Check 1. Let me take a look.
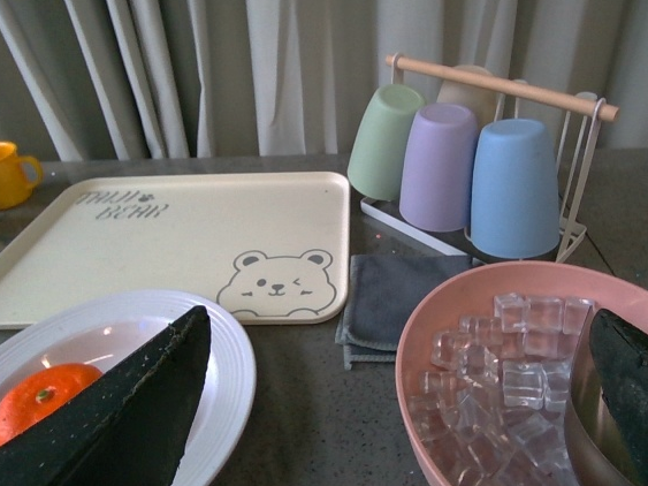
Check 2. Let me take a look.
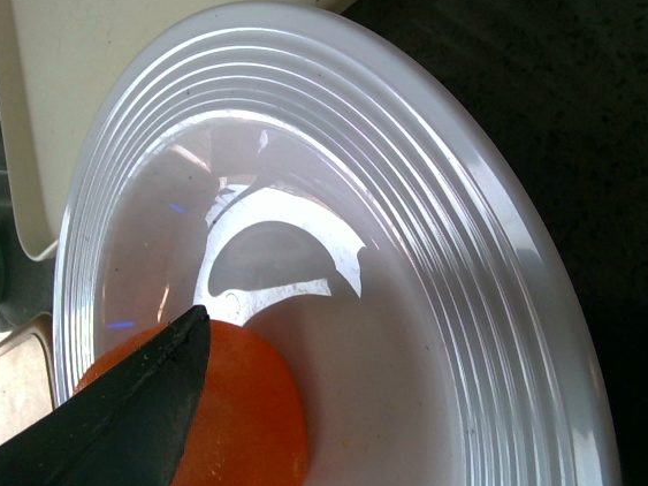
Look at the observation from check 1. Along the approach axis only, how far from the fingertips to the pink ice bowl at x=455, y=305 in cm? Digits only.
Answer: 17
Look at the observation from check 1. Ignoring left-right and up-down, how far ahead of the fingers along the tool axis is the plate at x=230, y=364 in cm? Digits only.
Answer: 16
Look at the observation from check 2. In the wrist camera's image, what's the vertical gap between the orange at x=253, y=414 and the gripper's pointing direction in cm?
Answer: 4 down
